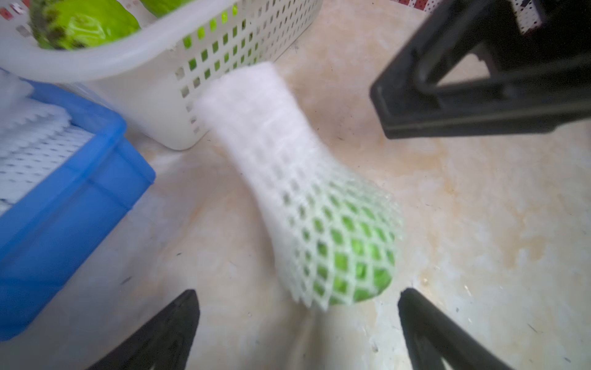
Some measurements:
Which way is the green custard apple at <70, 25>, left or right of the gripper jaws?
That's left.

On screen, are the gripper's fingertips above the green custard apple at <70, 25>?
No.

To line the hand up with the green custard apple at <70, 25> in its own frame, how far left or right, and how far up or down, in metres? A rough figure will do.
It's 0.17 m to the left and 0.12 m up in the gripper's frame.

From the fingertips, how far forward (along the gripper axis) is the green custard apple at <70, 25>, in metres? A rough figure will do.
0.12 m or so.

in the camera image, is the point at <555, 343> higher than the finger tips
No.

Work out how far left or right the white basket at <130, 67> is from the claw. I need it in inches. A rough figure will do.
3 in to the left, more or less.

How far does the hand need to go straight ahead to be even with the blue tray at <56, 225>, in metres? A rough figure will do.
0.03 m from the fingertips.

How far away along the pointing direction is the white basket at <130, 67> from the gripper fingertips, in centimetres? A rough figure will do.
That'd be 3 cm.

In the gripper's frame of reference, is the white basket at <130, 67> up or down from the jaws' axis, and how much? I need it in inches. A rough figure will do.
The up/down offset of the white basket at <130, 67> from the tool axis, in the gripper's frame, is 4 in up.

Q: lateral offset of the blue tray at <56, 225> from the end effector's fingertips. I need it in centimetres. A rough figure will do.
From here, 13 cm to the left.

